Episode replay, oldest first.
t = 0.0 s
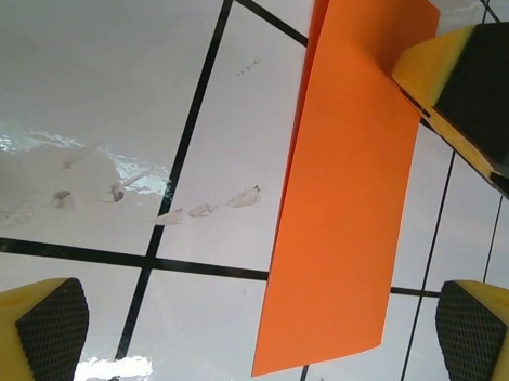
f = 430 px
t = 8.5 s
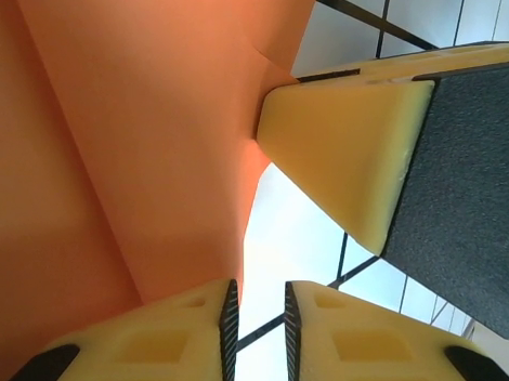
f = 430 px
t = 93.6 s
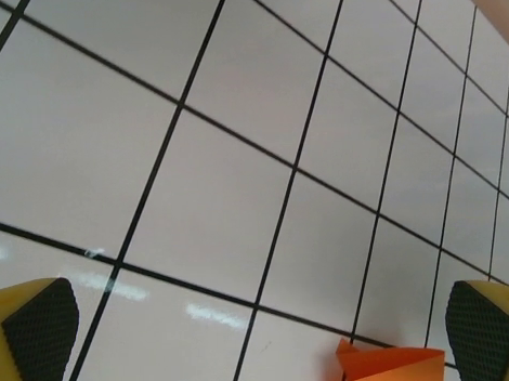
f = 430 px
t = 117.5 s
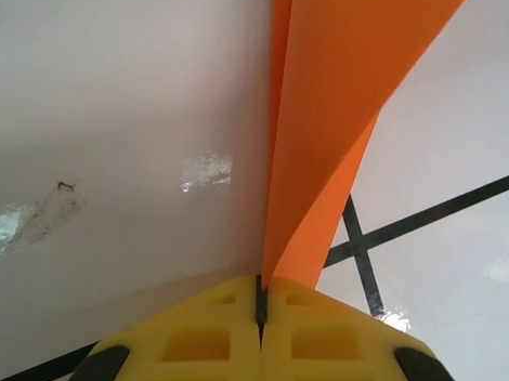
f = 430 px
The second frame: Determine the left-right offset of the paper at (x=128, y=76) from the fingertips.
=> Maybe 2.1 cm to the left.
